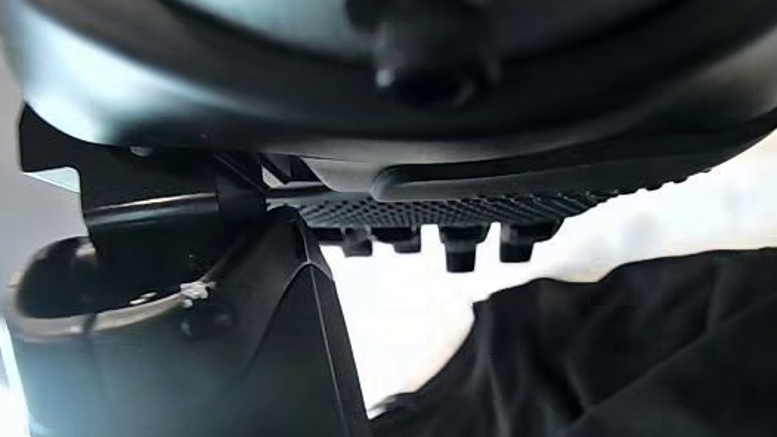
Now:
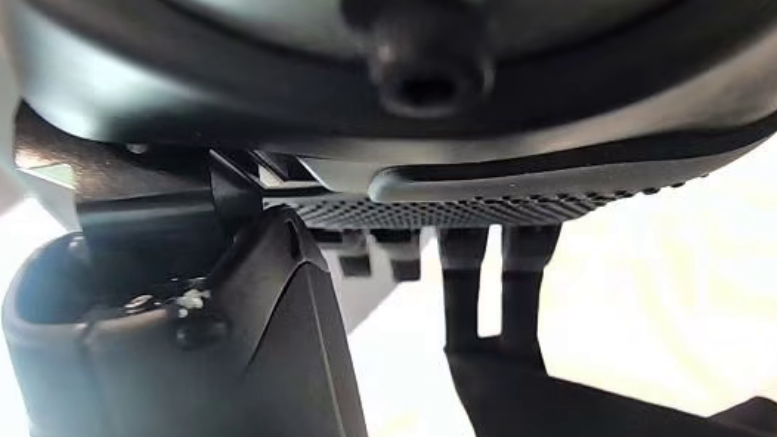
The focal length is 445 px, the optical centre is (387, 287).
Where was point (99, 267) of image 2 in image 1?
moved
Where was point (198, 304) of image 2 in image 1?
moved
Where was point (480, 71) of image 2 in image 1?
on the gripper
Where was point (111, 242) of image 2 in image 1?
moved
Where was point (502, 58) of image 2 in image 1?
on the gripper
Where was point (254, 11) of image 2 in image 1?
moved
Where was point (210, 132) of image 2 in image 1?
on the gripper
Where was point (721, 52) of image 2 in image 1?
on the gripper
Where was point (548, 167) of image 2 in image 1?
on the gripper
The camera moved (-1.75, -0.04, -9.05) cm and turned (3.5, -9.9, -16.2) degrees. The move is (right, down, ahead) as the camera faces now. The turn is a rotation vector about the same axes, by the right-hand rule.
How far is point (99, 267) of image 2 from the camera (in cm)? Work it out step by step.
Same point in image 1: it moved, so can't triangulate
Estimated depth ≈ 6.4 cm
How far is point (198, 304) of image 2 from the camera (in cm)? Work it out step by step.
Same point in image 1: it moved, so can't triangulate
Estimated depth ≈ 5.2 cm
